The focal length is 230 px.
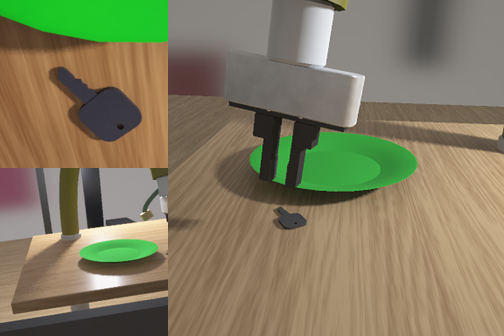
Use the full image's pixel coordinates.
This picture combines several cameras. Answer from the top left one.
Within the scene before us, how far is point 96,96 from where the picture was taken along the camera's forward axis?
119 millimetres

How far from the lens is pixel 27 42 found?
114 millimetres

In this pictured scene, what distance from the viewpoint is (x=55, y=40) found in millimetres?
112

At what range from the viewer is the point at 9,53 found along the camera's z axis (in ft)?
0.384

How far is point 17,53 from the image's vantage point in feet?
0.383

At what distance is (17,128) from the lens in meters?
0.137

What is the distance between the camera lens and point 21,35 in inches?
4.42
